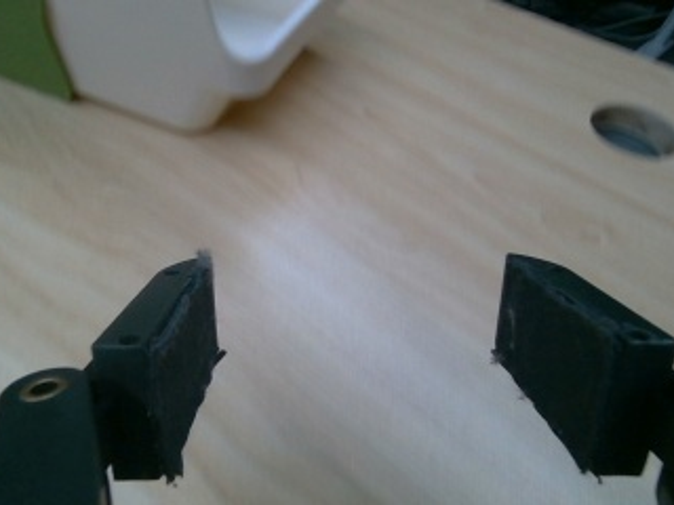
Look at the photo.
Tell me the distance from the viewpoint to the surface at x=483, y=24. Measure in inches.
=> Around 13.8 in.
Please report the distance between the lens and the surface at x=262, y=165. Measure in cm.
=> It's about 24.5 cm away.
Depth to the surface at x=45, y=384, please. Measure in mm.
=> Somewhere near 63 mm.
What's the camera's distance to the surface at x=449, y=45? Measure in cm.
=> The depth is 32.9 cm.
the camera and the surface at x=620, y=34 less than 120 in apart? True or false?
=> True.
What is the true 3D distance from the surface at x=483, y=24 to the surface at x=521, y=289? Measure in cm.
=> I get 32.4 cm.
